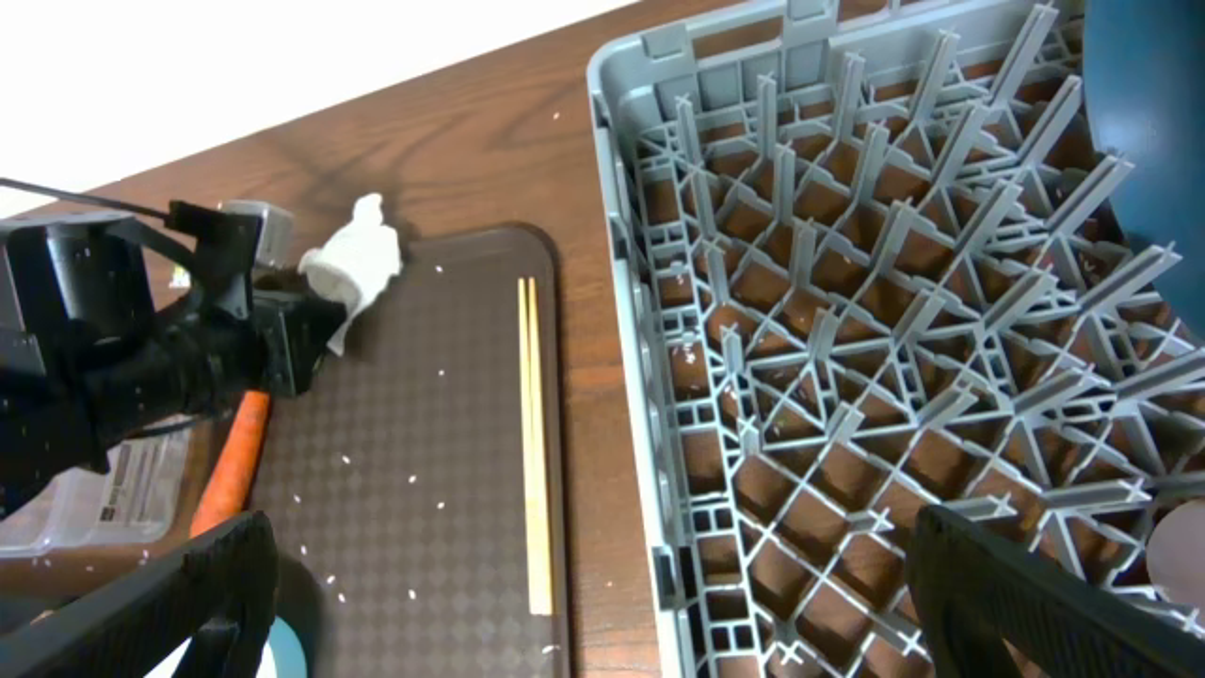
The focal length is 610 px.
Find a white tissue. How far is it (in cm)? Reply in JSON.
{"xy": [349, 270], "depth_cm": 49.8}
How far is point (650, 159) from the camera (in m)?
0.467
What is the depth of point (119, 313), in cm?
32.2
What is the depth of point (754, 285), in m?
0.426
